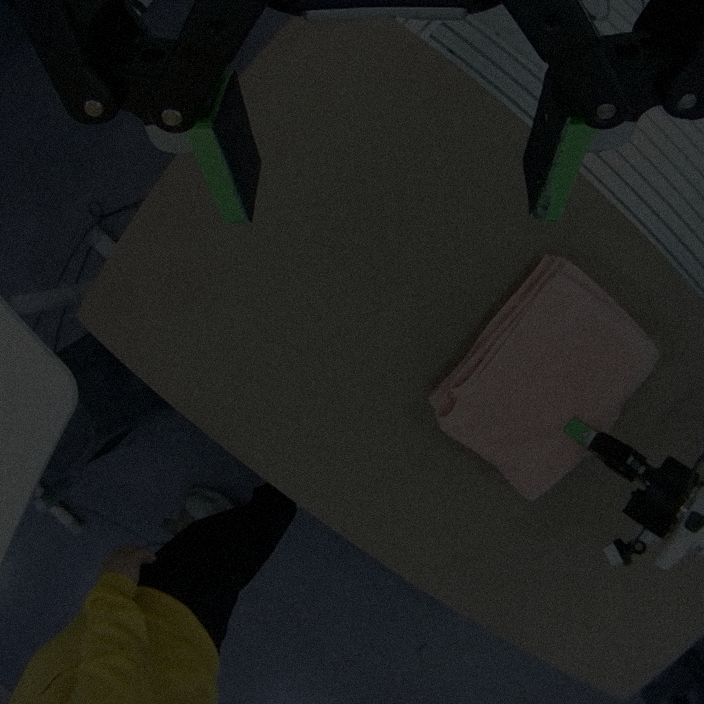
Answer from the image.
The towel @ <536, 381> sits 643 millimetres from the camera.
